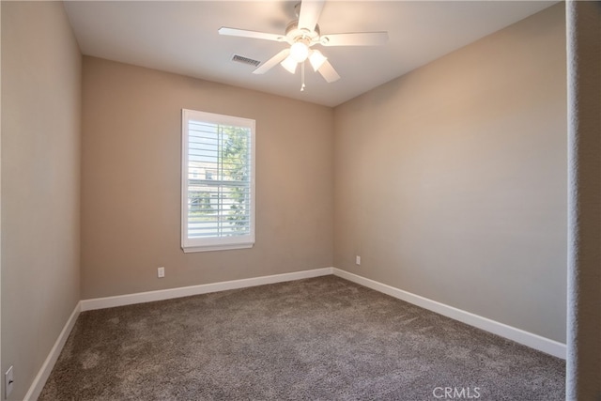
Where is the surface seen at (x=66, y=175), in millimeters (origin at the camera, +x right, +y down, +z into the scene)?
(-2027, -219, 2469)

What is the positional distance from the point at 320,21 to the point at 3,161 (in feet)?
7.83

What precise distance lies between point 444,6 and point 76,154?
361cm

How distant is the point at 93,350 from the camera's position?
226 cm

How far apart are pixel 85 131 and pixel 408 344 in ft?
12.5

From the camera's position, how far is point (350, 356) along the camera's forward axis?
221cm

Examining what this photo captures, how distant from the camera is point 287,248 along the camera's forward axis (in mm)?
4305

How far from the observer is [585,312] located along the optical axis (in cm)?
38

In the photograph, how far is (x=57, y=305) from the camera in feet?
7.30

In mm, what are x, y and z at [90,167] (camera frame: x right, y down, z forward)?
(-2277, -357, 3096)

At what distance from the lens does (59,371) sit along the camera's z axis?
1.99 m

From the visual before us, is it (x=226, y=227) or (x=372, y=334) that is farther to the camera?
(x=226, y=227)

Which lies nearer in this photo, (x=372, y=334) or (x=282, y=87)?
(x=372, y=334)

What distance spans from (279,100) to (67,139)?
2625 mm

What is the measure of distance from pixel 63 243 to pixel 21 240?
973 mm

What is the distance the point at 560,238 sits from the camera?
87.5 inches

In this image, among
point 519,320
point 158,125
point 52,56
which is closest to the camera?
point 52,56

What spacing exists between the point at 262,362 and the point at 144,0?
2947mm

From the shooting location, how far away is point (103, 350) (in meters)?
2.26

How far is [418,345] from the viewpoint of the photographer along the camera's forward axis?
239 cm

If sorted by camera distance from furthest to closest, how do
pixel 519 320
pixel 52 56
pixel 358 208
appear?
pixel 358 208, pixel 519 320, pixel 52 56

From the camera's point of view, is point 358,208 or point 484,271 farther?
point 358,208

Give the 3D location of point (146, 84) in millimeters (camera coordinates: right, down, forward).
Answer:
(-1816, -1358, 3355)
